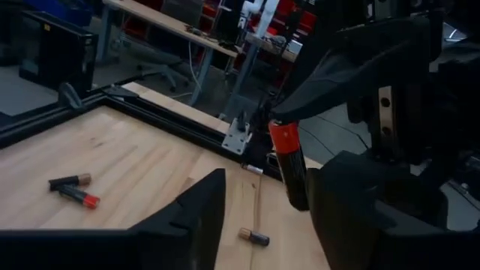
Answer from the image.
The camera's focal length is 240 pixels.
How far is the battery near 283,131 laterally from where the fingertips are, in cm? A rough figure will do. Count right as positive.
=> 1
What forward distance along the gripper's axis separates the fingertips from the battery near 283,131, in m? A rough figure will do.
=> 0.02
